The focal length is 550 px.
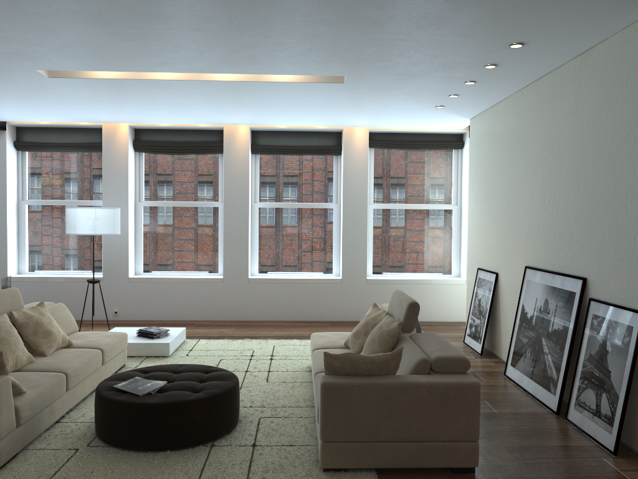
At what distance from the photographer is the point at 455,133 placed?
8.84m

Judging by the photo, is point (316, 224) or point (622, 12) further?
point (316, 224)

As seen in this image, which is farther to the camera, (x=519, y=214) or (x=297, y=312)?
(x=297, y=312)

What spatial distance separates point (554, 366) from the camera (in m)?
4.73

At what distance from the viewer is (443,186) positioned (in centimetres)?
901

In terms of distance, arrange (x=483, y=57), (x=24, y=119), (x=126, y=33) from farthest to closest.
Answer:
1. (x=24, y=119)
2. (x=483, y=57)
3. (x=126, y=33)

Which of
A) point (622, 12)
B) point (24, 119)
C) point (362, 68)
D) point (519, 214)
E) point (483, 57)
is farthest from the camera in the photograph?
point (24, 119)

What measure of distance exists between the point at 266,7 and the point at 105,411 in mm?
2946

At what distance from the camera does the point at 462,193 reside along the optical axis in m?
8.92

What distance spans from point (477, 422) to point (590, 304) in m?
1.63

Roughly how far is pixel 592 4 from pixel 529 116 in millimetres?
2132

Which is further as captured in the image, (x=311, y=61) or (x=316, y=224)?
(x=316, y=224)

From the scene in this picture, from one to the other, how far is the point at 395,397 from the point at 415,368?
289 millimetres

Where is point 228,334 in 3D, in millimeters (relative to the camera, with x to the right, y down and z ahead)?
(-1239, 1307, 7602)

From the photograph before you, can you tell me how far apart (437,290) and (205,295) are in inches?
143

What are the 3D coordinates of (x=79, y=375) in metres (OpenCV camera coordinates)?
(-1.98, 1.12, 4.57)

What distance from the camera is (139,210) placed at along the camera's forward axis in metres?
8.81

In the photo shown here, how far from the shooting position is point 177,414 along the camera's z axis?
371 cm

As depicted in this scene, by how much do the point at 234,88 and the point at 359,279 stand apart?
3826 millimetres

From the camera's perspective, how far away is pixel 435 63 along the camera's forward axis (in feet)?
16.3

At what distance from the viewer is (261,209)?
888 centimetres

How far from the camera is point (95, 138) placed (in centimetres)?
869

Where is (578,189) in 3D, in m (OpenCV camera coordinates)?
(2.18, -0.42, 4.65)
